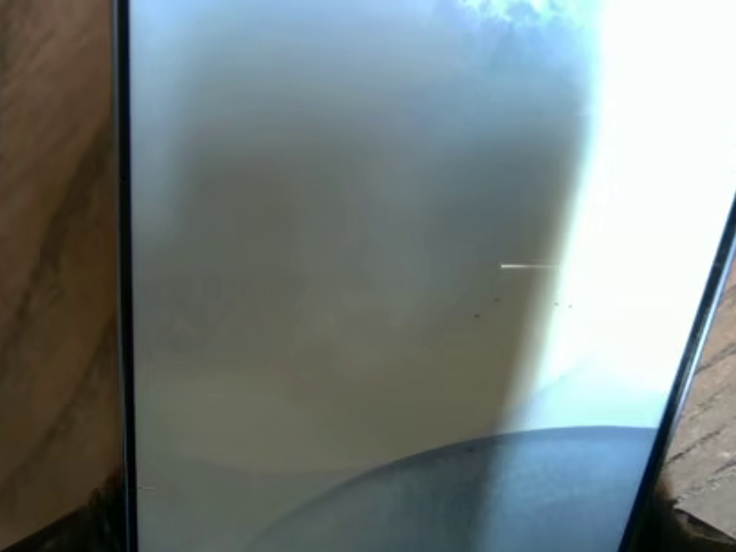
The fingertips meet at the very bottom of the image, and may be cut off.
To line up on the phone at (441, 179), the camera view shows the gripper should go up.
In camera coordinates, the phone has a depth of 7 centimetres.
